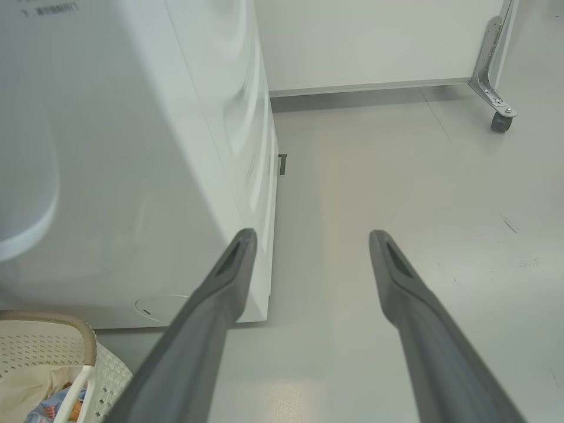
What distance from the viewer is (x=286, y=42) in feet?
2.33

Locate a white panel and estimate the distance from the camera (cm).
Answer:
(372,40), 71.6 cm

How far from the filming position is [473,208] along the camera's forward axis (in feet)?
1.88

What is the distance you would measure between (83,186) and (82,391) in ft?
0.76

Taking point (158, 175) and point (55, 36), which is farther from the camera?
point (158, 175)

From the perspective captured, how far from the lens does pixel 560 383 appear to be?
0.35 m

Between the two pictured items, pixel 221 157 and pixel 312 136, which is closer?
pixel 221 157

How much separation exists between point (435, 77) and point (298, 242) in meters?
0.64

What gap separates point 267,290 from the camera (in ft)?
1.52

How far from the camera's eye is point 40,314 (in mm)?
352

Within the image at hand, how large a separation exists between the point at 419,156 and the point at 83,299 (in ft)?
2.35

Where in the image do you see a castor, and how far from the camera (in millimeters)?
(500, 122), 714 millimeters

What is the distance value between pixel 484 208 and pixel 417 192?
137mm

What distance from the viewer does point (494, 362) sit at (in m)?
0.38

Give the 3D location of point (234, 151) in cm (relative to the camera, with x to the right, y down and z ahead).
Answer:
(-5.3, -6.5, 31.6)

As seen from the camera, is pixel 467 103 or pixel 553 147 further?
pixel 467 103

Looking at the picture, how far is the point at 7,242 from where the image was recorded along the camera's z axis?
301 millimetres

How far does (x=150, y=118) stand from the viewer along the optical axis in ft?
0.60

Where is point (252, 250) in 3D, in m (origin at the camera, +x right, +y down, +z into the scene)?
(-0.011, 0.014, 0.106)
